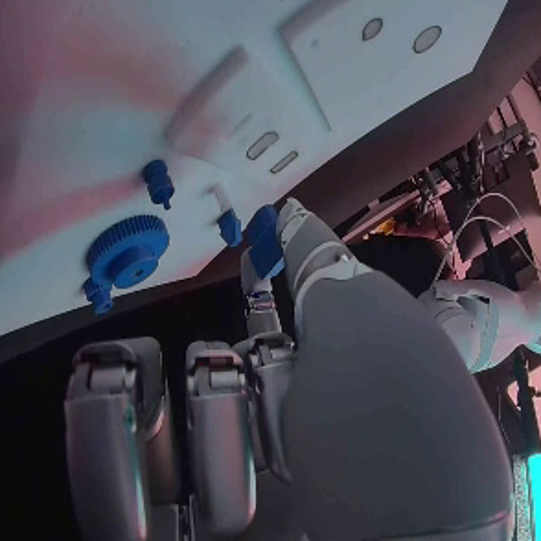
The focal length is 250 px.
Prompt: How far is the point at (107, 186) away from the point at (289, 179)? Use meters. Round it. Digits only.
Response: 0.16

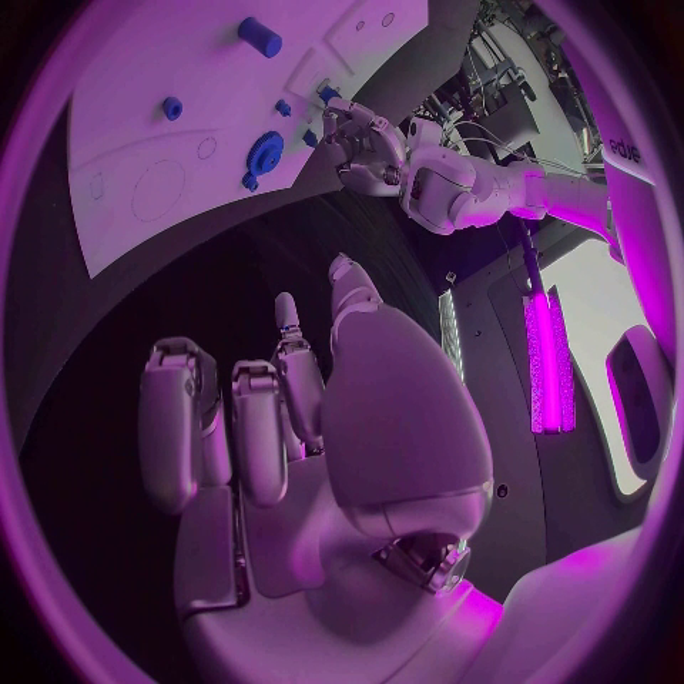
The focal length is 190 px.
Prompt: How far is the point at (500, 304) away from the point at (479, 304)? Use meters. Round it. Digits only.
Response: 0.28

